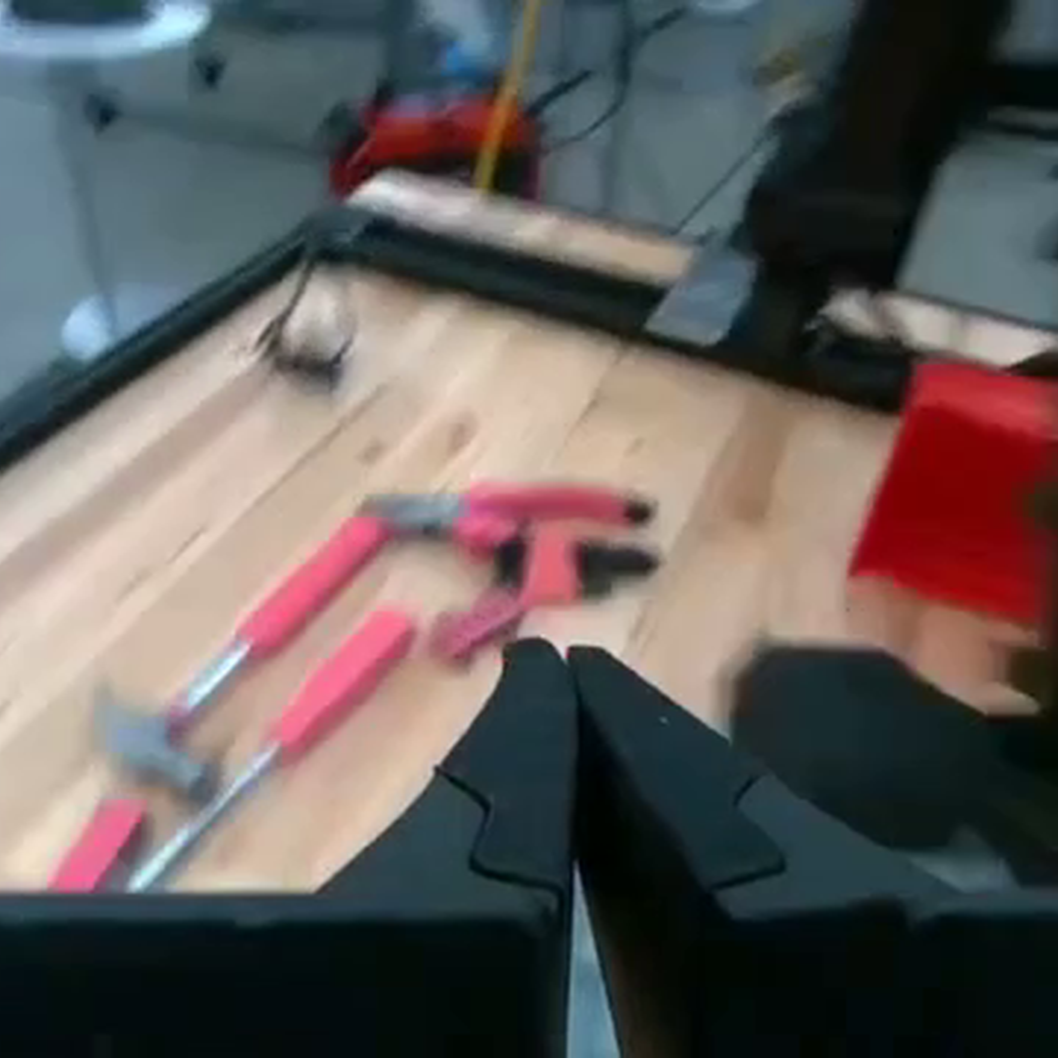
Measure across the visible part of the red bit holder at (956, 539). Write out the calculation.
Actual size ≈ 12.4 cm
Edges: (944, 600), (1007, 373)
Size in pixels = √((1007 − 944)² + (600 − 373)²) = 236 px
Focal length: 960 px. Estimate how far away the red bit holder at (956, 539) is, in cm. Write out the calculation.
Depth = focal length × actual size / size in pixels = 960 × 12.4 / 236 = 50.4 cm
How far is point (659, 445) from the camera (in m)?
0.597
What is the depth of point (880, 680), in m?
0.209
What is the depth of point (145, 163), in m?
2.929
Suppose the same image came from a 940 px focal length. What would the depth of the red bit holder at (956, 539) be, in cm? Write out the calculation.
Depth = focal length × actual size / size in pixels = 940 × 12.4 / 236 = 49.4 cm
